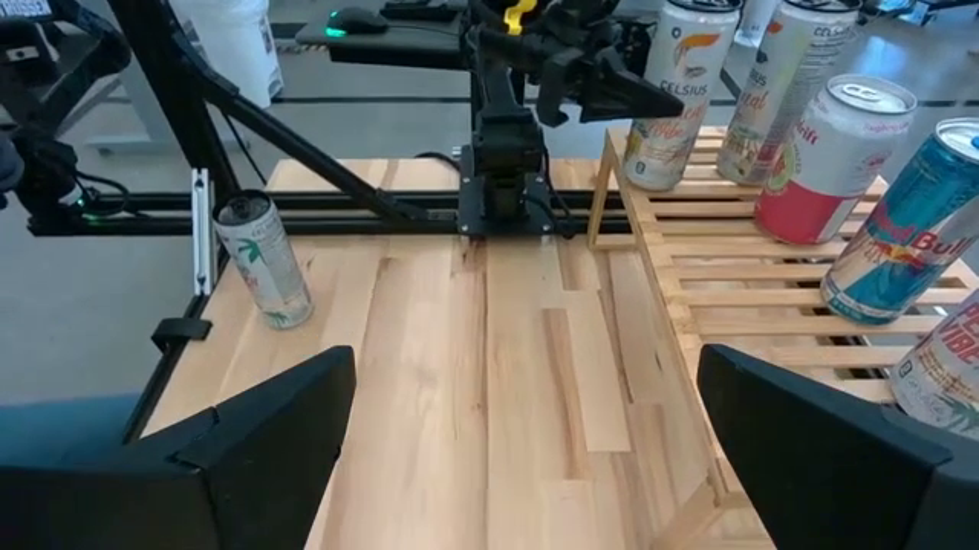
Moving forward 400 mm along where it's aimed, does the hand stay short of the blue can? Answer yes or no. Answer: no
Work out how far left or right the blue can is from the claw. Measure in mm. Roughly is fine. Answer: right by 249 mm
